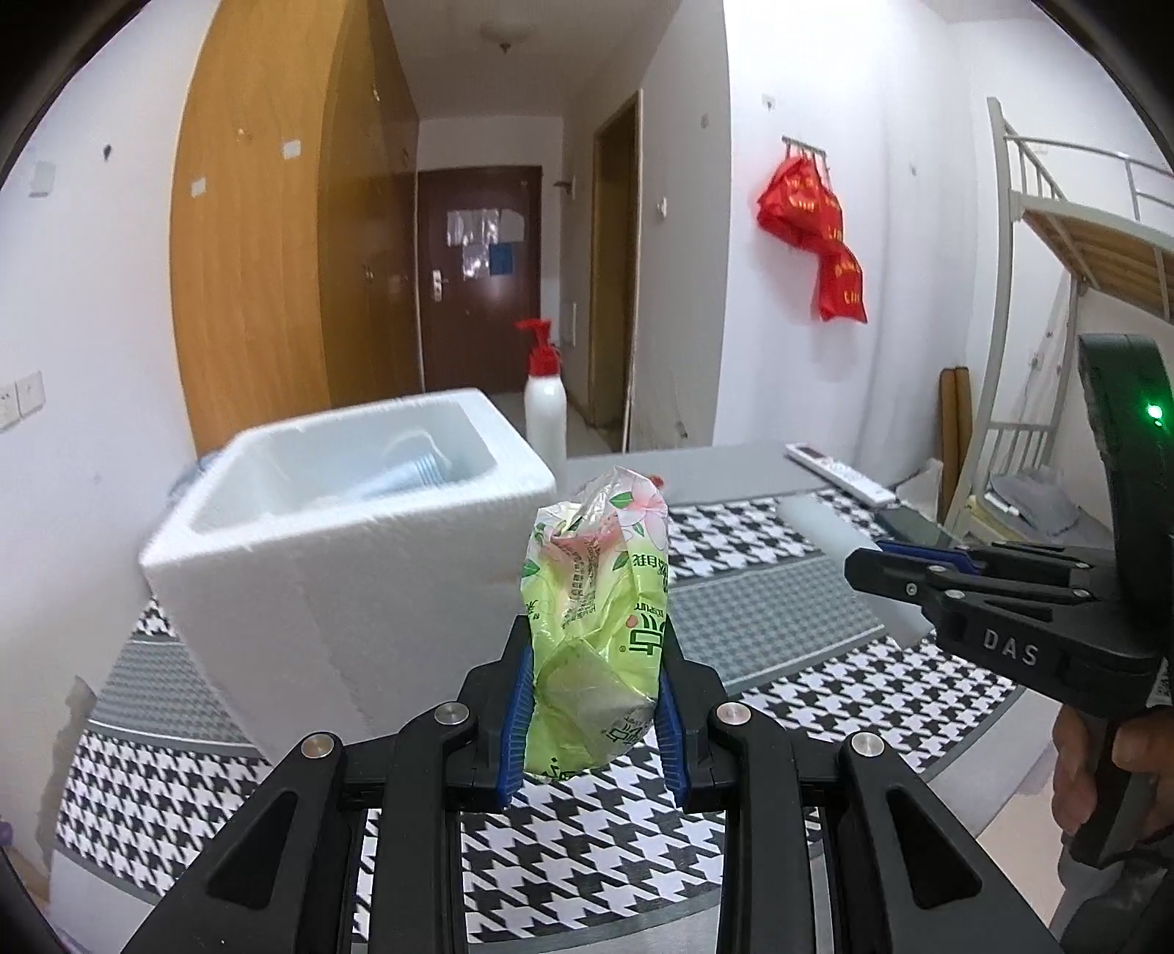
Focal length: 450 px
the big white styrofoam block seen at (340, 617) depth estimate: 15.2cm.
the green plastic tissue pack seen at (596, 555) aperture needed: 3.3cm.
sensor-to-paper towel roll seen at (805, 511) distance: 21.5cm.
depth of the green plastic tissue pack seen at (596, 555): 11.6cm.
